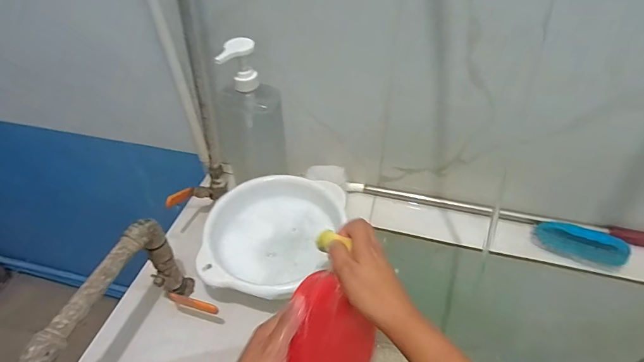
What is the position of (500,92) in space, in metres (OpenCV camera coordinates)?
(0.240, -0.120, 0.507)

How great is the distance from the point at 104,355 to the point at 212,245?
19.1cm

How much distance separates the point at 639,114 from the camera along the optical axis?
0.47 m

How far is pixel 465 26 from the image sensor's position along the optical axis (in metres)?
0.46

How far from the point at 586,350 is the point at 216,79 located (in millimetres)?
844

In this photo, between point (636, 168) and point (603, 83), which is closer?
point (603, 83)

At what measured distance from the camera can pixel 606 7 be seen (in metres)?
0.42

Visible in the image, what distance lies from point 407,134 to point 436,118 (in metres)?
0.06

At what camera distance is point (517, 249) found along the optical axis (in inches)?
24.29

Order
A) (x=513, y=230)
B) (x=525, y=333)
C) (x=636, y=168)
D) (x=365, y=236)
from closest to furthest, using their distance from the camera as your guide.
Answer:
(x=365, y=236), (x=636, y=168), (x=513, y=230), (x=525, y=333)

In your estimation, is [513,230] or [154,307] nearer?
[154,307]

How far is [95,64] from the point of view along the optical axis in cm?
87.1

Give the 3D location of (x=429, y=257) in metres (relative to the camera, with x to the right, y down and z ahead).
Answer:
(0.190, 0.135, 0.663)

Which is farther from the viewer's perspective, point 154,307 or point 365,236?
point 154,307

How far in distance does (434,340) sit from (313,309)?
111 millimetres

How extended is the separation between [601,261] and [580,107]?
23.7 cm

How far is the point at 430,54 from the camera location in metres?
0.51

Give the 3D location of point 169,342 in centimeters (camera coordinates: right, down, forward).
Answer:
(-20.5, 21.7, 50.7)

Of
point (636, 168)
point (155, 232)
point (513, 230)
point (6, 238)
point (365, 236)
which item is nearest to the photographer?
point (365, 236)

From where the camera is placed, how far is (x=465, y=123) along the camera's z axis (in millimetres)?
546

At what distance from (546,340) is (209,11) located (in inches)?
34.01

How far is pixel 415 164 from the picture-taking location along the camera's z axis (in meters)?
0.62

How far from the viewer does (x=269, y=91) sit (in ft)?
1.81
